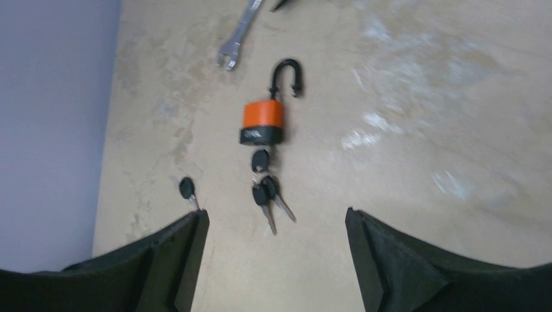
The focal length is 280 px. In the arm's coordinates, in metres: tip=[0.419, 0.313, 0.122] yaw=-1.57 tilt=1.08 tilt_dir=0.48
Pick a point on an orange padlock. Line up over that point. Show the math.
Orange padlock: pixel (261, 132)
Going straight down, the gripper lands at: (363, 200)
Gap right in the picture ≈ -0.087 m
Gap up in the picture ≈ 0.062 m
Picture right, in the arm's axes = (cos(yaw), sin(yaw)) = (cos(-1.57), sin(-1.57)) = (0.001, -1.000)
Picture up, in the arm's axes = (-sin(yaw), cos(yaw)) = (1.000, 0.001)
Move = gap right × picture right + gap up × picture up = -0.087 × (0.001, -1.000) + 0.062 × (1.000, 0.001) = (0.062, 0.087) m
Goal = tip + move = (0.419, 0.313) + (0.062, 0.087) = (0.481, 0.400) m
Distance to move = √(0.062² + 0.087²) = 0.107 m
Lined up before the move (within 0.02 m)? 0.107 ≥ 0.02, so no
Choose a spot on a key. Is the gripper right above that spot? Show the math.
Key: pixel (269, 182)
Going straight down, the gripper lands at: (363, 200)
Gap right in the picture ≈ -0.092 m
Gap up in the picture ≈ 0.015 m
Picture right, in the arm's axes = (cos(yaw), sin(yaw)) = (cos(-1.57), sin(-1.57)) = (0.001, -1.000)
Picture up, in the arm's axes = (-sin(yaw), cos(yaw)) = (1.000, 0.001)
Move = gap right × picture right + gap up × picture up = -0.092 × (0.001, -1.000) + 0.015 × (1.000, 0.001) = (0.015, 0.092) m
Goal = tip + move = (0.419, 0.313) + (0.015, 0.092) = (0.434, 0.405) m
Distance to move = √(0.015² + 0.092²) = 0.093 m
Lined up (within 0.02 m)? 0.093 ≥ 0.02, so no
